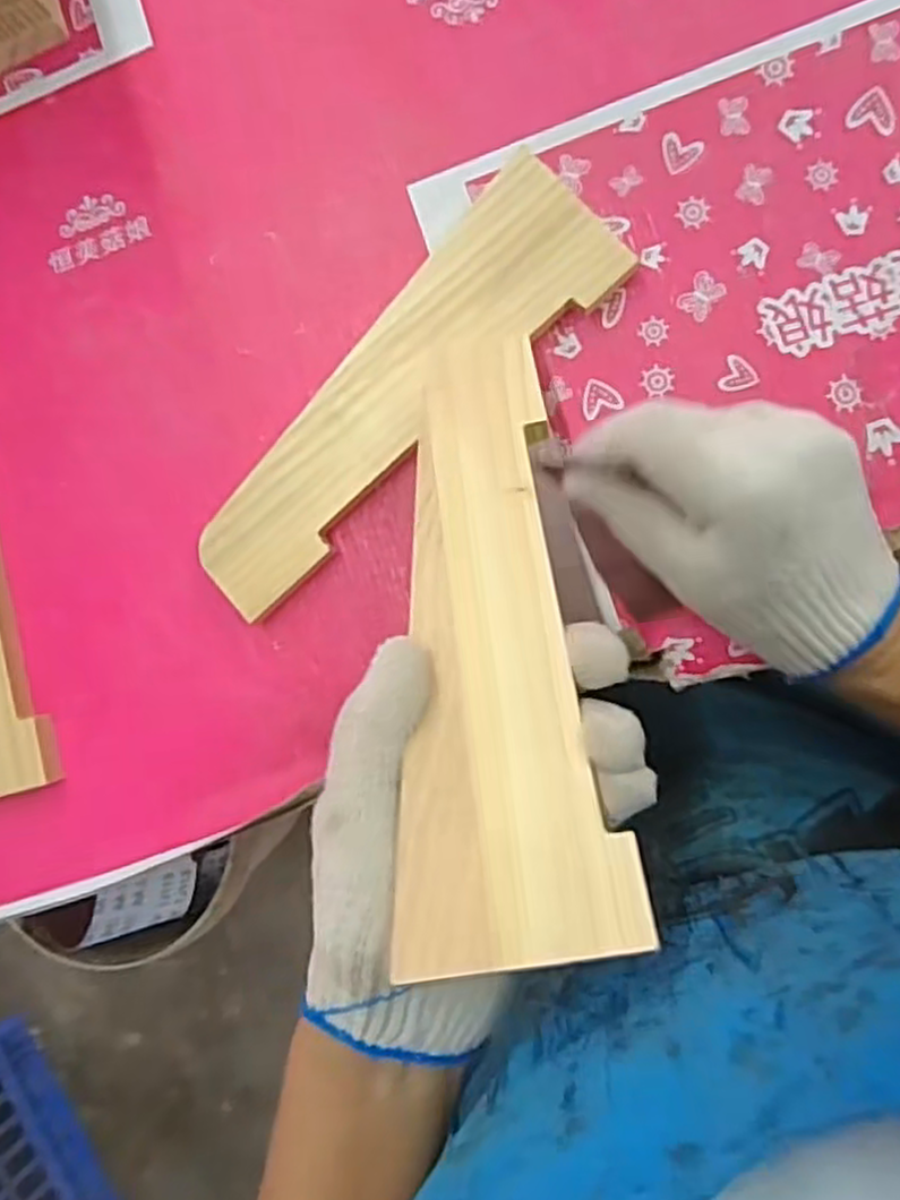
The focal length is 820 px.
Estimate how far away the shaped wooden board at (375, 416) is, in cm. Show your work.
Edges: (583, 202), (208, 577)
Real span ~ 25.0 cm
Span in pixels = sqrt((583 - 208)**2 + (577 - 202)**2) = 530 px
Distance = focal length * real span / span in pixels = 820 * 25.0 / 530 = 38.7 cm
